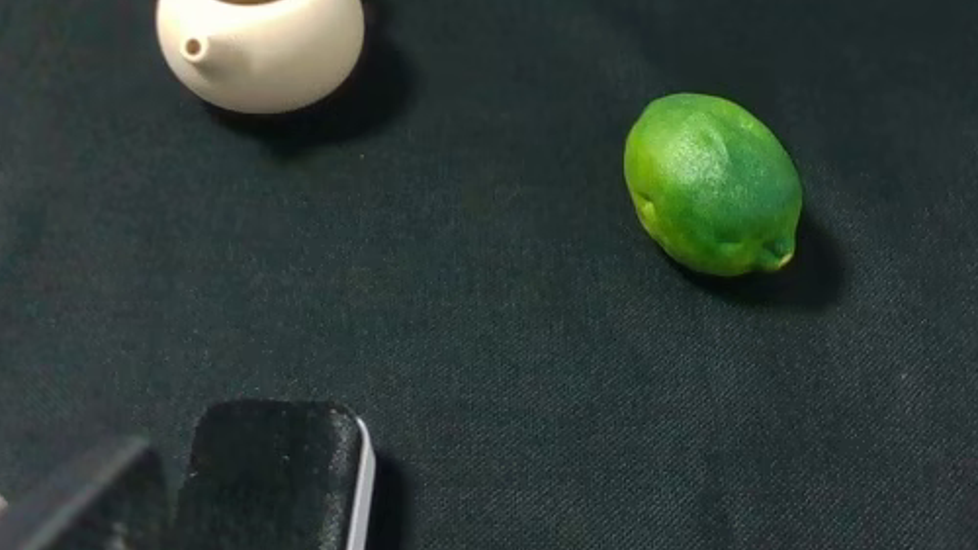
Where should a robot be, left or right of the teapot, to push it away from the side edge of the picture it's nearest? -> Left.
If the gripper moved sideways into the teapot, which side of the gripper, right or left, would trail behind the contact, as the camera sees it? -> Right.
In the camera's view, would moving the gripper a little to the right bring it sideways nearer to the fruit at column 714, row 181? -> Yes.
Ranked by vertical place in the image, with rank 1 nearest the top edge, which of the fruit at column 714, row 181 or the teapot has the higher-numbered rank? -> The fruit.
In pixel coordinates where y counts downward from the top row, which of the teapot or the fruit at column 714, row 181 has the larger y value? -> The fruit.
